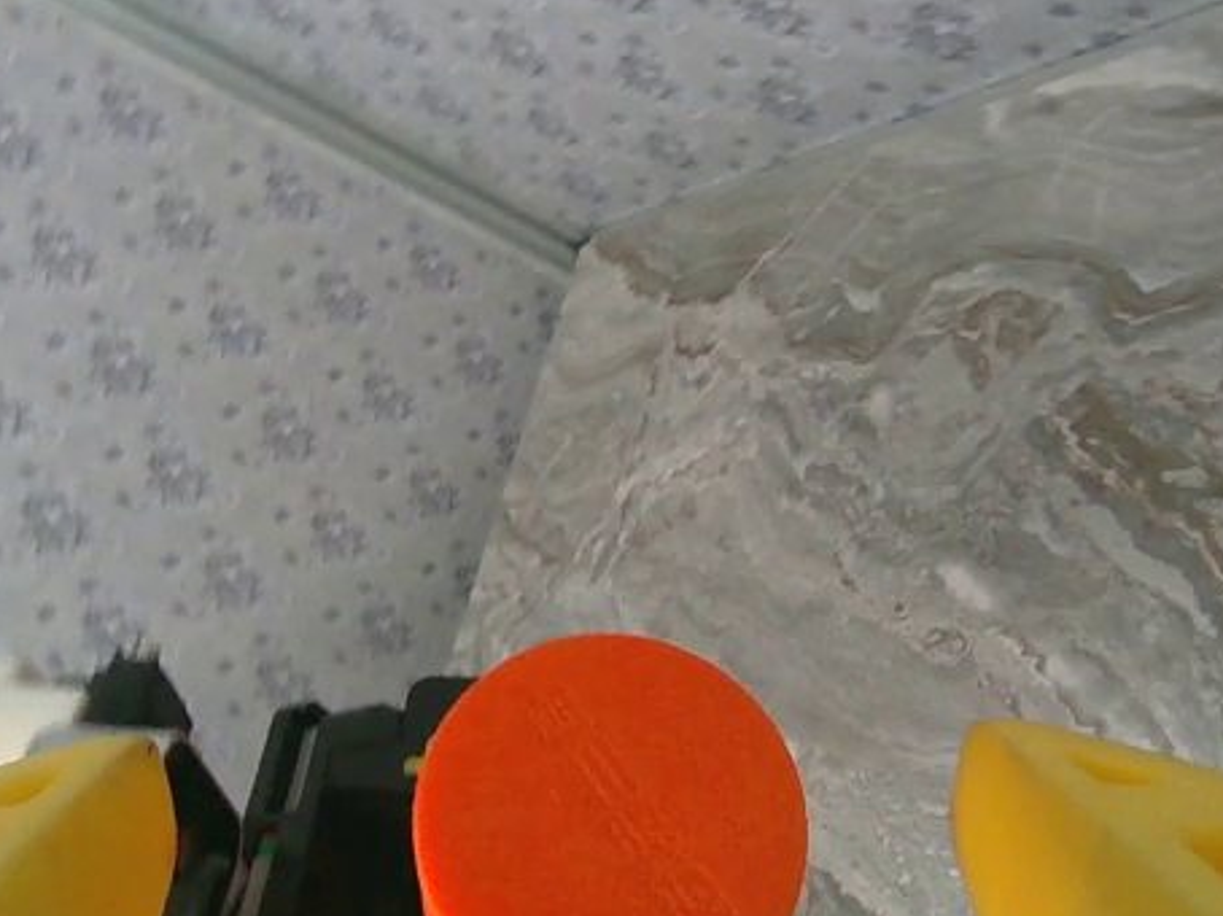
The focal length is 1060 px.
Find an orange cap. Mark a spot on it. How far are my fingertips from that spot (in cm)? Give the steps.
Where the fingertips would meet: at (562, 779), depth ≈ 9.3 cm
Orange cap: at (610, 812), depth ≈ 7.8 cm
Ahead = object depth - fingertip depth = 7.8 - 9.3 = -1.5 cm
Right of the fingertips ≈ 0.3 cm
Down from the fingertips ≈ -0.3 cm
Straight-line distance = sqrt(ahead^2 + right^2 + down^2) = sqrt((-1.5)^2 + 0.3^2 + (-0.3)^2) = 1.6 cm
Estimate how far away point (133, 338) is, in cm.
75.4
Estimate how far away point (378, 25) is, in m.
0.70
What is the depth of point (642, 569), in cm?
63.3
